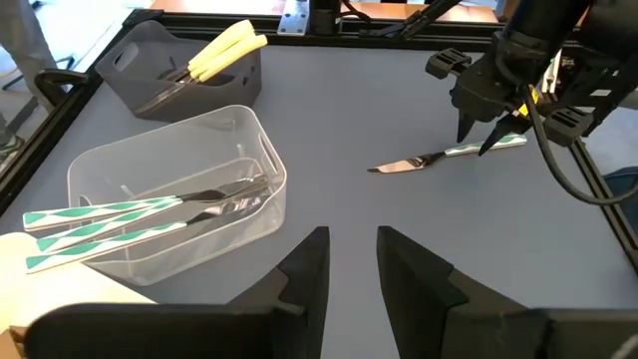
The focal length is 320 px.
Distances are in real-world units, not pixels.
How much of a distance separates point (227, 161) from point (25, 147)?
27.1 cm

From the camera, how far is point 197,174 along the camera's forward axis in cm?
40.7

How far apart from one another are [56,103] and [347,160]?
47.2 cm

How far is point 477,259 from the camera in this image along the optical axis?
0.345m

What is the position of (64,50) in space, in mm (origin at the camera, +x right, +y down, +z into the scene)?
(-1691, -872, 2098)

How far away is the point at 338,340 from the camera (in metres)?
0.298

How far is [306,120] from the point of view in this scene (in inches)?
18.64

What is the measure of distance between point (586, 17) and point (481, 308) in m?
0.327

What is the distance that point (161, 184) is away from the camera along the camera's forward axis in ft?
1.258

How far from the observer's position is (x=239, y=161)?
1.394 feet

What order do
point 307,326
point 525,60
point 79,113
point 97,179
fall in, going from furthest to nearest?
point 79,113
point 97,179
point 525,60
point 307,326

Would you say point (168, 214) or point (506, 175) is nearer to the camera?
point (168, 214)

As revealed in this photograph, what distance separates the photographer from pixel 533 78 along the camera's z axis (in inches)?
12.18

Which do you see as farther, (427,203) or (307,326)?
(427,203)

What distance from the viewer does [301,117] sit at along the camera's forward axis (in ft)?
1.563

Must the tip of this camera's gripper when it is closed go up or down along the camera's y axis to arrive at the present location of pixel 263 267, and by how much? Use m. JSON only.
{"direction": "down", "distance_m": 0.070}

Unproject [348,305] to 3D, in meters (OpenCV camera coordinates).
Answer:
(0.026, 0.121, 0.317)

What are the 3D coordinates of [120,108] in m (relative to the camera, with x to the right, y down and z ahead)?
(-0.309, -0.115, 0.491)

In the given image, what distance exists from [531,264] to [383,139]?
0.754 feet

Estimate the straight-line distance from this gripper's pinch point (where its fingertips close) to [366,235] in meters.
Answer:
0.258

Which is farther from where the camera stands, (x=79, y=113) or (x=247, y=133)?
(x=79, y=113)

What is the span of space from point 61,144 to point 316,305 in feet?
1.746

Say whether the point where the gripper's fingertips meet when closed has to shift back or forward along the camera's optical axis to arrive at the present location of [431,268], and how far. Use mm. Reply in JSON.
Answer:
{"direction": "back", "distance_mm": 36}

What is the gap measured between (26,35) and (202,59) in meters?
1.652

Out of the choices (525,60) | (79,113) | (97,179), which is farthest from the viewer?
(79,113)

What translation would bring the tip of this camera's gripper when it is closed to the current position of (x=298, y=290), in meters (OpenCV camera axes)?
(-0.015, 0.002, -0.046)

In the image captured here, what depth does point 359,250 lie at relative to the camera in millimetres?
351
